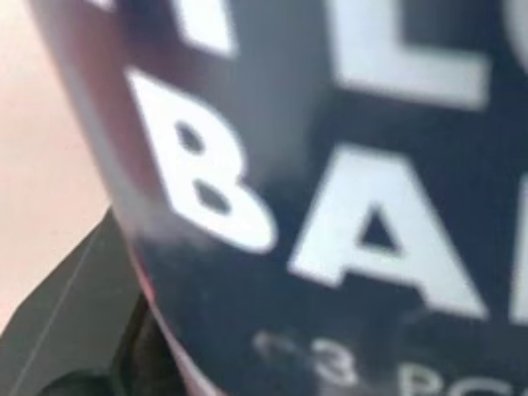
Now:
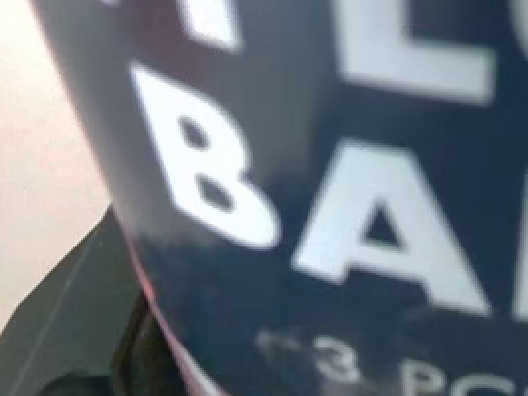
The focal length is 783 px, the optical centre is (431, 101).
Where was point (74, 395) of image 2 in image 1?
on the gripper
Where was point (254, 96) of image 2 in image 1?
moved
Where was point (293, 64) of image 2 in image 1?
moved
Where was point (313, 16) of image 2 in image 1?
moved
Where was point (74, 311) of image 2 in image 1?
on the gripper
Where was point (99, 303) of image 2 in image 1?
on the gripper
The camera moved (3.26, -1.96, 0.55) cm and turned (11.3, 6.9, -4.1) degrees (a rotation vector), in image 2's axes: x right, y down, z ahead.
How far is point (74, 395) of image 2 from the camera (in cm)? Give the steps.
Same point in image 1: it moves with the camera, so can't triangulate
Estimated depth ≈ 5.7 cm
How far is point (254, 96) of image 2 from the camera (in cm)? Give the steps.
Same point in image 1: it moved, so can't triangulate
Estimated depth ≈ 4.7 cm
